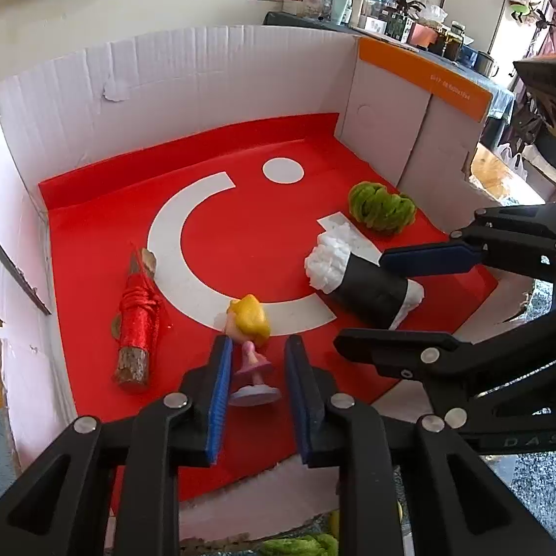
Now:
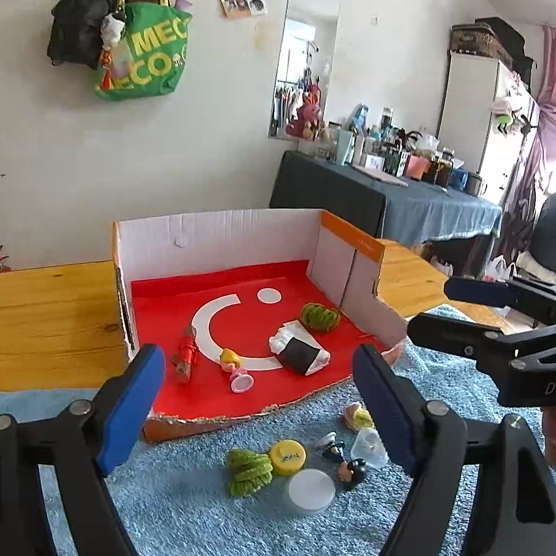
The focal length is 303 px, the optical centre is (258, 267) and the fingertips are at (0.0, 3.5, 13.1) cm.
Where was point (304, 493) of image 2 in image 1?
out of view
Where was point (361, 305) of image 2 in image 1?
[440, 188]
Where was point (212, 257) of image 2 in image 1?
[175, 112]
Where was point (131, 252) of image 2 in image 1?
[25, 132]
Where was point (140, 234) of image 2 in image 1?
[37, 94]
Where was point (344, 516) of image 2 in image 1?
out of view
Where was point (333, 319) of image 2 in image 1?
[410, 211]
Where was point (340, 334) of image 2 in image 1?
[418, 239]
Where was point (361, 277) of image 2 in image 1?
[443, 143]
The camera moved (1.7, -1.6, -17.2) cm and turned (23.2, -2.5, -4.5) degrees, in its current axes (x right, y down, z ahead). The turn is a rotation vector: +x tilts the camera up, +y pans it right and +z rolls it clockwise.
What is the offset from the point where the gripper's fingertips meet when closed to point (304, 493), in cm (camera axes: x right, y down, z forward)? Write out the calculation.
In image 1: out of view, so can't triangulate
Depth ≈ 17.6 cm
Right of the camera ≈ 3.5 cm
Down from the camera ≈ 16.7 cm
From the fingertips = (right, down, depth) − fingertips = (3.5, 16.7, 17.6) − (0.0, 3.5, 13.1) = (3.5, 13.2, 4.5) cm
Would closing now pinch that exact spot? no
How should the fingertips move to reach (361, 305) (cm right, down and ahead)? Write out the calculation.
In image 1: (440, 188)
Lens distortion: too large to triangulate
Depth ≈ 36.5 cm
Right of the camera ≈ 13.1 cm
Down from the camera ≈ 4.8 cm
From the fingertips = (right, down, depth) − fingertips = (13.1, 4.8, 36.5) − (0.0, 3.5, 13.1) = (13.1, 1.3, 23.4) cm
Would closing now pinch that exact spot? no
